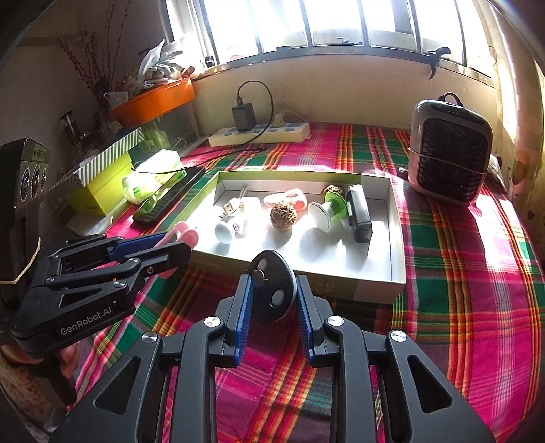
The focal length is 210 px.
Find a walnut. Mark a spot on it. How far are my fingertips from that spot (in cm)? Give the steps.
Where the fingertips would meet: pixel (272, 286), depth ≈ 12.9 cm
Walnut: pixel (282, 213), depth ≈ 22.1 cm
Ahead = object depth − fingertip depth = 22.1 − 12.9 = 9.2 cm
Right of the fingertips ≈ 1.2 cm
Down from the fingertips ≈ -5.3 cm
Straight-line distance = √(ahead² + right² + down²) = √(9.2² + 1.2² + (-5.3)²) = 10.7 cm
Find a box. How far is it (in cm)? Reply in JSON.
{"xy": [343, 268], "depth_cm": 18.6}
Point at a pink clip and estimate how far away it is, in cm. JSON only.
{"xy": [184, 234], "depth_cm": 15.4}
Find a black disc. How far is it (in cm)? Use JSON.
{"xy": [273, 279], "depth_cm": 11.4}
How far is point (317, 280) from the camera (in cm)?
15.3
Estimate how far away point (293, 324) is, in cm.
15.9
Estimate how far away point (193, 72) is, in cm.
46.7
